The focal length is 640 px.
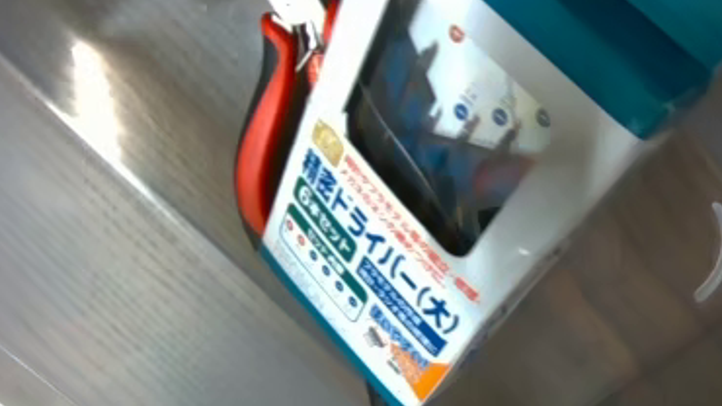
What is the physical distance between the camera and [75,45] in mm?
231

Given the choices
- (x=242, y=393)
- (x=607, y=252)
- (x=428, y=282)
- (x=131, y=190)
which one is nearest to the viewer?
(x=428, y=282)

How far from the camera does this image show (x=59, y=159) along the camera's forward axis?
24.4cm

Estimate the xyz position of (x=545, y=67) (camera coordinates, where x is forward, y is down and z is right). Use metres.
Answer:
(0.127, -0.028, 0.038)

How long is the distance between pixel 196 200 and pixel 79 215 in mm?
45

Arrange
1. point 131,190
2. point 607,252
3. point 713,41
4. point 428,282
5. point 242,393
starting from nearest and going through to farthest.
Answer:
point 713,41, point 428,282, point 607,252, point 131,190, point 242,393

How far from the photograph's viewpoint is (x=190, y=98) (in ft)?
0.758

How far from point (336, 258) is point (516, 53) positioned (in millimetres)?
85

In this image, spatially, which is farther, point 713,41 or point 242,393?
point 242,393

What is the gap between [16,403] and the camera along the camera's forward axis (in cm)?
16.2

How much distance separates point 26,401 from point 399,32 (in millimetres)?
126

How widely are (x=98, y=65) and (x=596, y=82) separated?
0.577ft

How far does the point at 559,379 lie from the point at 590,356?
16 mm

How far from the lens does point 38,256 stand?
256mm

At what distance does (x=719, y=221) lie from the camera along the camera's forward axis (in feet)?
0.703

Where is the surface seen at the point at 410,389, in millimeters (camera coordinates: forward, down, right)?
(196, 59, 16)

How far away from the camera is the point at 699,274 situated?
0.221 meters

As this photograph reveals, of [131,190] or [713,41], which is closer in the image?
[713,41]

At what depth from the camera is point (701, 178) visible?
211 millimetres

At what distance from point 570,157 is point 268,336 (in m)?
0.161

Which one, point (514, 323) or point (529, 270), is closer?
point (529, 270)

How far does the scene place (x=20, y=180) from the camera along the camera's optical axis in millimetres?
248

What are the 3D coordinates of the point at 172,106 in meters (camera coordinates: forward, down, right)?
(0.233, -0.033, -0.064)
